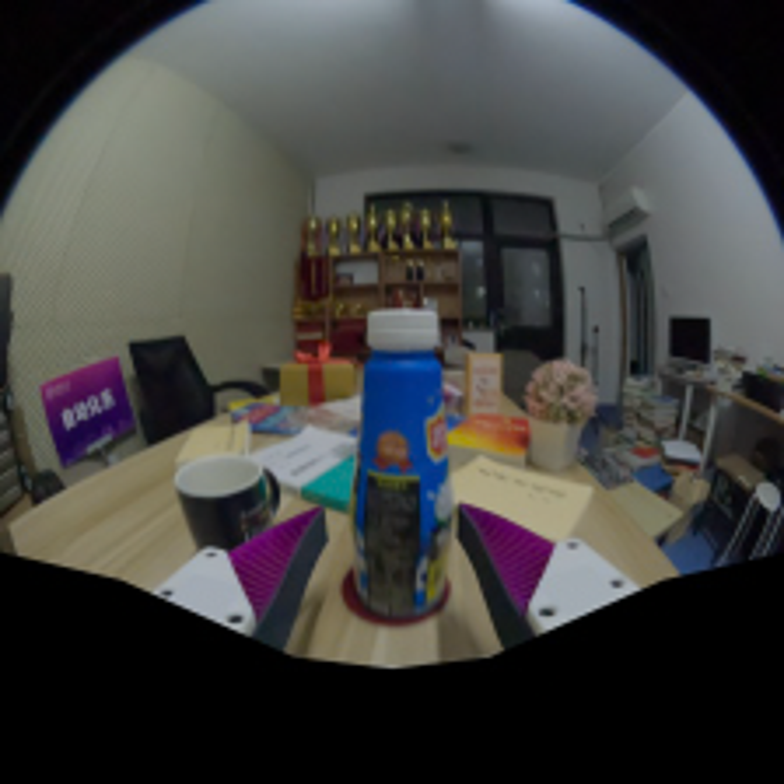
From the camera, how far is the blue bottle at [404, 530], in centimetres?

15.5 cm

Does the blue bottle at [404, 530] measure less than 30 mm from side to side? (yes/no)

no

